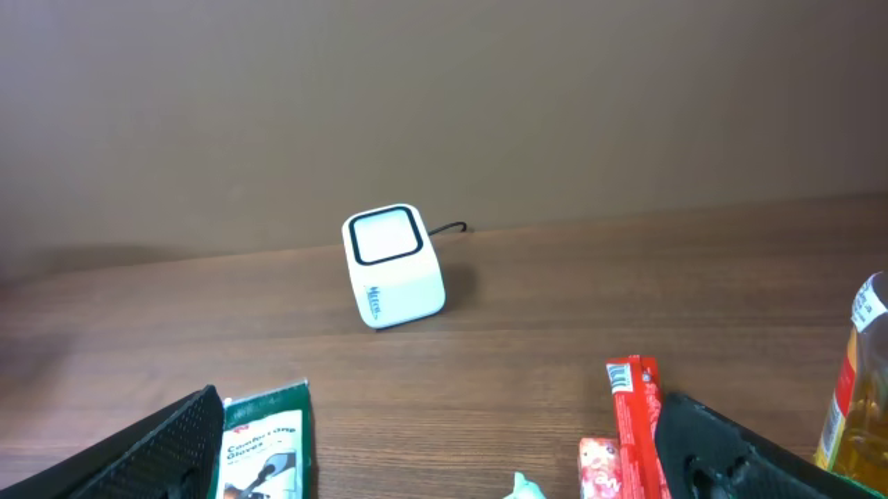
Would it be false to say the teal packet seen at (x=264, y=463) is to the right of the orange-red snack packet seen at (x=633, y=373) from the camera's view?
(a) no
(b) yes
b
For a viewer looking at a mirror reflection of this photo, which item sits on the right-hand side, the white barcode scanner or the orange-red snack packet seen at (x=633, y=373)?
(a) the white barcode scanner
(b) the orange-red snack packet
a
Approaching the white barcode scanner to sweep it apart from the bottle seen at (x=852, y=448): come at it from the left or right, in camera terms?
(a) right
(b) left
a
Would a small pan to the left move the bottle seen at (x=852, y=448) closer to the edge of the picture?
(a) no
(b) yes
b
